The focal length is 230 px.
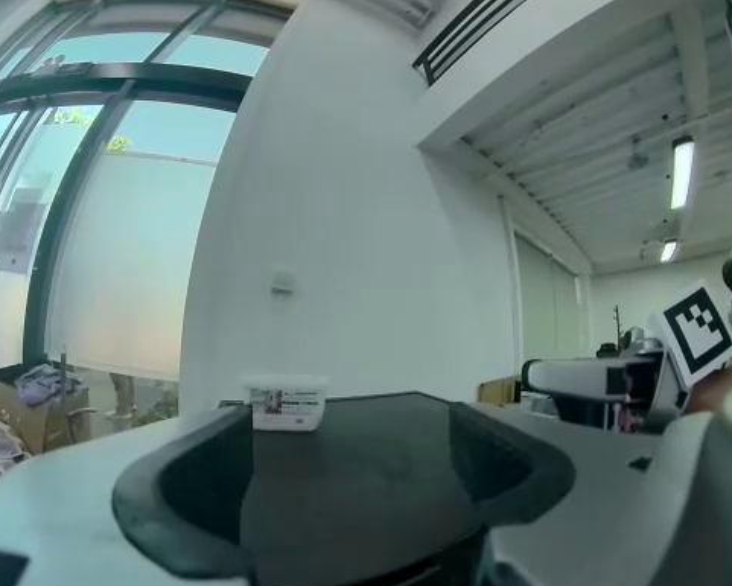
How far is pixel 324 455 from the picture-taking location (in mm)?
300

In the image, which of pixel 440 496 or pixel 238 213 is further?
pixel 238 213

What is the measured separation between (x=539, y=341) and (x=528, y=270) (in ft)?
2.670

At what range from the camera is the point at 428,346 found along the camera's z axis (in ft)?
4.099

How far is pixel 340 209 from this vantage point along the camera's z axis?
109.8 cm

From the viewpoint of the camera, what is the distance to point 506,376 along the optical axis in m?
1.617

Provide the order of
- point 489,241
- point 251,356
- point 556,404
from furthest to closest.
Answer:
1. point 489,241
2. point 251,356
3. point 556,404

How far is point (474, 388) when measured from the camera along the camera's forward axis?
55.14 inches

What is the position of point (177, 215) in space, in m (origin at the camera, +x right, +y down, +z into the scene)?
(-1.023, -0.429, 0.991)

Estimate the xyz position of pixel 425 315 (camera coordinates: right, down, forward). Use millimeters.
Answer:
(334, 128, 1265)

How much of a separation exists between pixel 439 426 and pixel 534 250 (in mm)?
2934

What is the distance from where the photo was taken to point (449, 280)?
1409 mm

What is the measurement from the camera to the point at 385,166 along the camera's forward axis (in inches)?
50.99

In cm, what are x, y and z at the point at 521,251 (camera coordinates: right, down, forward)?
(169.4, -44.8, 223.0)

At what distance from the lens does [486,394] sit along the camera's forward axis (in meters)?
1.426

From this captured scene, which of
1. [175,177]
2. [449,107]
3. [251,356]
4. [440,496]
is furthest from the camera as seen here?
[449,107]

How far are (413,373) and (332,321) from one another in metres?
0.531

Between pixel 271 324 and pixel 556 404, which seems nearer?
pixel 556 404

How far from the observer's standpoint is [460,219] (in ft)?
5.153

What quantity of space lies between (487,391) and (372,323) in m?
1.046

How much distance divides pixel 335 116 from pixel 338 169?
41.5 cm

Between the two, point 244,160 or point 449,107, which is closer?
point 244,160

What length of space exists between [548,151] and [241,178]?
7.809 ft
